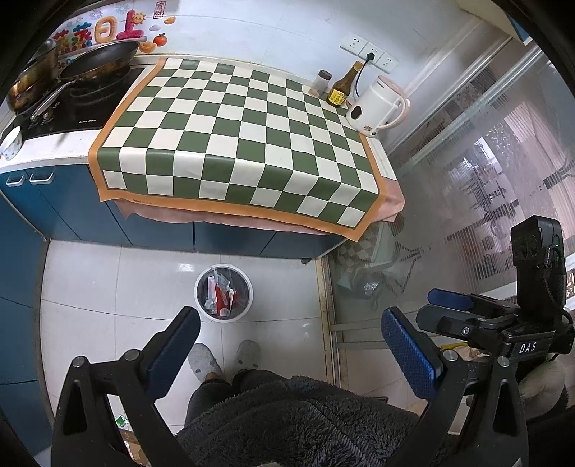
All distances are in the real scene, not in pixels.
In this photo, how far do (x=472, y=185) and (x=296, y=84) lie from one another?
78.9 centimetres

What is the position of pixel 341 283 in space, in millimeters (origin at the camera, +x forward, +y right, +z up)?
(1248, 301, -239)

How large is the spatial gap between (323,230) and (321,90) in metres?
0.59

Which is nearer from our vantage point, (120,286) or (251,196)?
(251,196)

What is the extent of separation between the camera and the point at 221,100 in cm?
55.6

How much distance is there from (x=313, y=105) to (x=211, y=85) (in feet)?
1.29

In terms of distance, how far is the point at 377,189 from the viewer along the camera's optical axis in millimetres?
652

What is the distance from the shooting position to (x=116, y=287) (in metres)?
0.86

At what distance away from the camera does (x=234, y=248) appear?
3.412 ft

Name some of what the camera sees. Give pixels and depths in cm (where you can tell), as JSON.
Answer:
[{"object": "small jar", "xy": [322, 81], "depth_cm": 69.8}, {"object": "green-and-white checkered mat", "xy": [237, 140], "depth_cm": 50.8}, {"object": "brown bottle", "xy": [341, 90], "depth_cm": 71.3}, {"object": "white trash bin", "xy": [224, 295], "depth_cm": 86.1}, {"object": "white kettle", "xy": [377, 108], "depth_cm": 64.9}, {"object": "glass door", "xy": [485, 180]}]

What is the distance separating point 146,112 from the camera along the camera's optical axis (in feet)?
1.43

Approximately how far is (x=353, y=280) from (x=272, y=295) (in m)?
0.46

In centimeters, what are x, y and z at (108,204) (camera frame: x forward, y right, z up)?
(55.2, -62.1, 12.9)

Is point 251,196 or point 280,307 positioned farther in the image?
point 280,307

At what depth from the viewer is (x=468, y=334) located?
9.4 centimetres

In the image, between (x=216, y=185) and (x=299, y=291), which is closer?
(x=216, y=185)

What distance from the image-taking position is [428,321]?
126 mm

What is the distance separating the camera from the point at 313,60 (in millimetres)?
667
